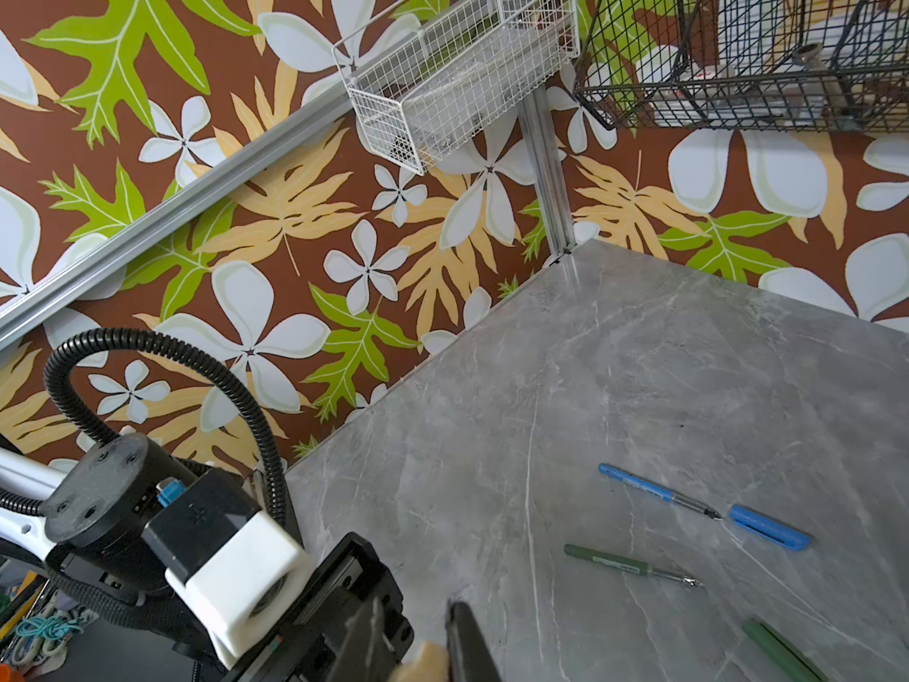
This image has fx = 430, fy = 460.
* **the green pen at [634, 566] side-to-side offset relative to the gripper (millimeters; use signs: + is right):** 221
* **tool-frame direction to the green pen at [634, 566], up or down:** down
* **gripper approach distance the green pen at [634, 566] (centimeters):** 24.4
